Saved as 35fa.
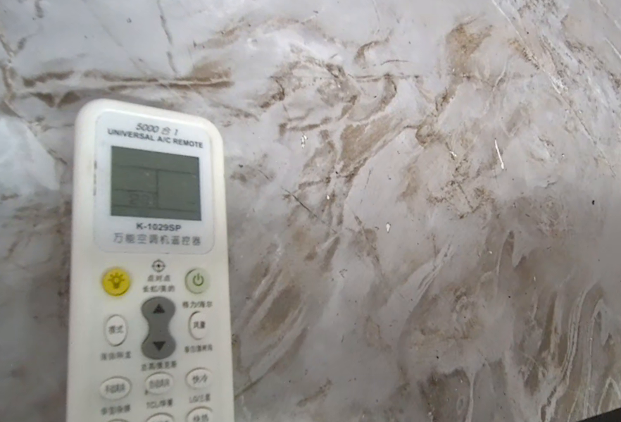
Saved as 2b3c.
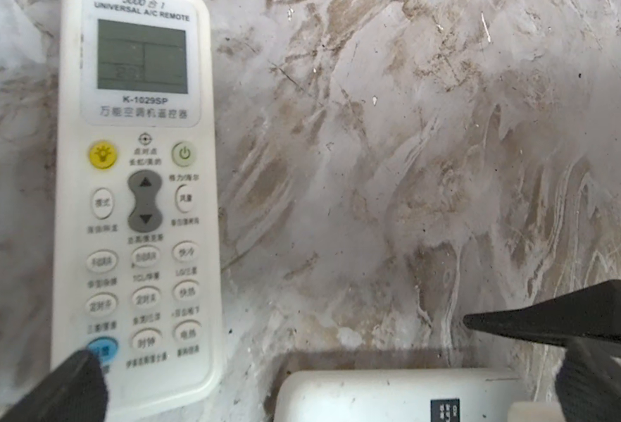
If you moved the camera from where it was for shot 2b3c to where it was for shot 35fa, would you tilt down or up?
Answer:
Up.
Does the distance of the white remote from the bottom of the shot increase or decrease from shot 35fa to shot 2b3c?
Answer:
Increase.
